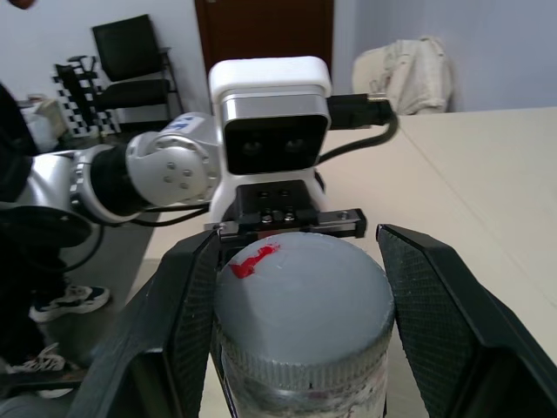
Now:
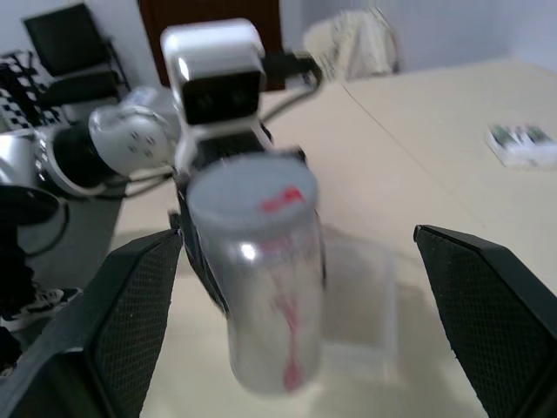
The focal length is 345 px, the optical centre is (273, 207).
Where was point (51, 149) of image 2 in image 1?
[88, 171]
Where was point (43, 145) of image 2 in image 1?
[81, 168]
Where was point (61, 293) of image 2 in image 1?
[90, 290]
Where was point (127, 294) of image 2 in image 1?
on the gripper
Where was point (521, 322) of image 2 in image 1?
on the gripper
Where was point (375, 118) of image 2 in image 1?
[429, 160]
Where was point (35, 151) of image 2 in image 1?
[72, 172]
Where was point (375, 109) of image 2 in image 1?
[429, 149]
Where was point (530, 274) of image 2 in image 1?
on the gripper
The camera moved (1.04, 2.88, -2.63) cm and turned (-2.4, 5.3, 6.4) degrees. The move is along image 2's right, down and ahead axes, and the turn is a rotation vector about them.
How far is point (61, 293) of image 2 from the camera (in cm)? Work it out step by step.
Same point in image 1: (90, 290)
Lens distortion: small
Corrected for the turn = (90, 290) rotated by (2.4, -5.3, -6.4) degrees = (60, 301)
Shift in y = 301 - 293 = 8 px, too small to triangulate
Estimated depth ≈ 126.2 cm
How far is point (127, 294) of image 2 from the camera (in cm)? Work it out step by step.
Same point in image 1: it moves with the camera, so can't triangulate
Estimated depth ≈ 6.5 cm
